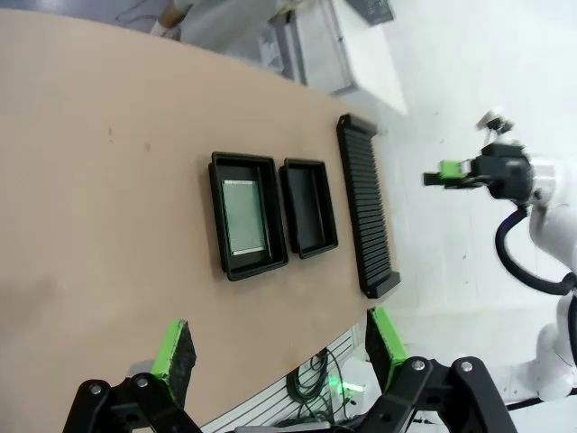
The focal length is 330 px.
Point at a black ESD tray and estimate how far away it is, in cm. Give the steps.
Location: (303, 176)
Edges: (301, 160), (316, 254)
Size in the image = √((316 − 301)² + (254 − 160)²) = 95 px
Real size ≈ 18.6 cm
Depth = focal length × real size ÷ size in the image = 330 × 18.6 ÷ 95 = 64.6 cm
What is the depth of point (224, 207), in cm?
46.3
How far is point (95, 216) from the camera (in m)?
0.337
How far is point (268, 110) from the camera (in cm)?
61.1
